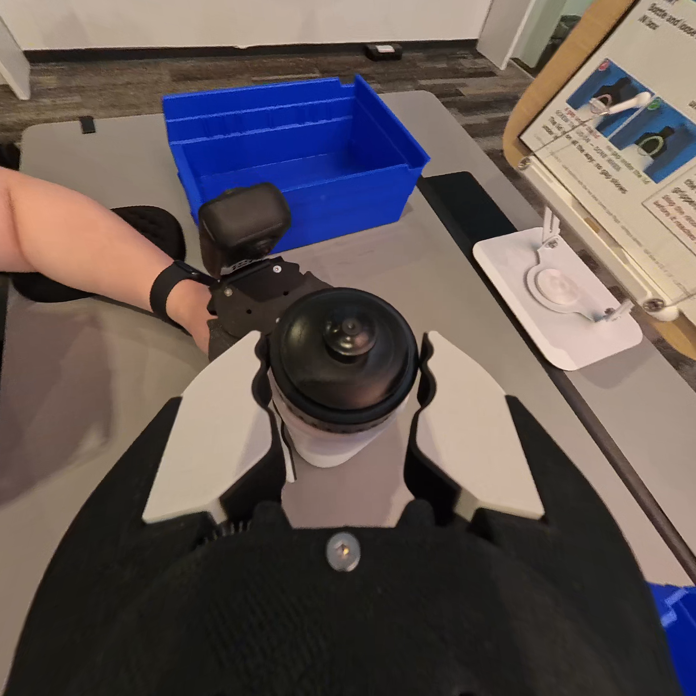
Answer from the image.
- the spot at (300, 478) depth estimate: 0.288 m
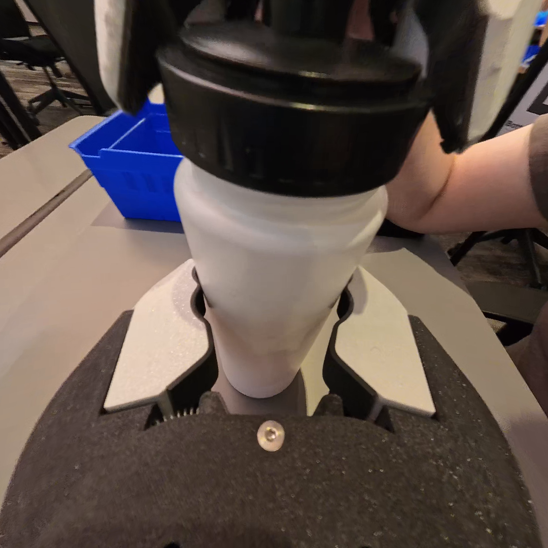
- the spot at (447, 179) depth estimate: 0.285 m
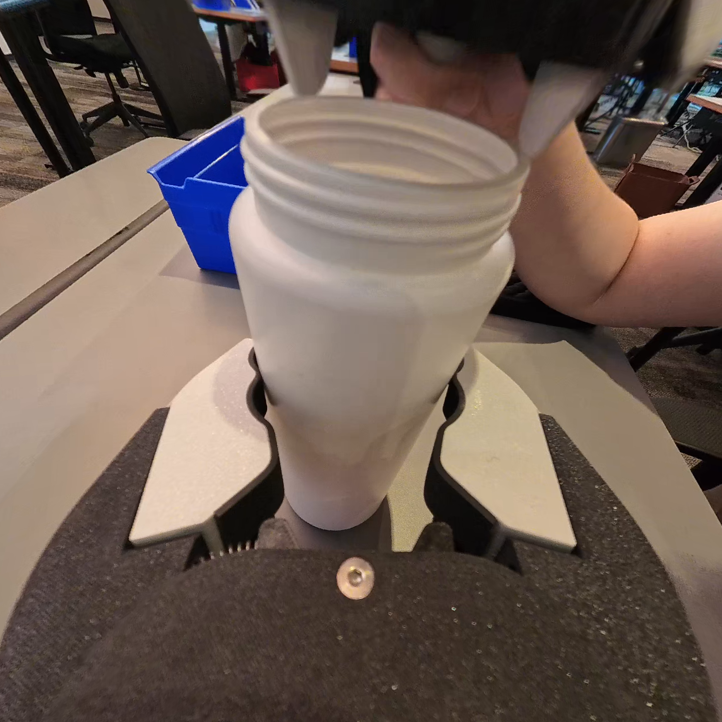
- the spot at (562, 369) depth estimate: 0.313 m
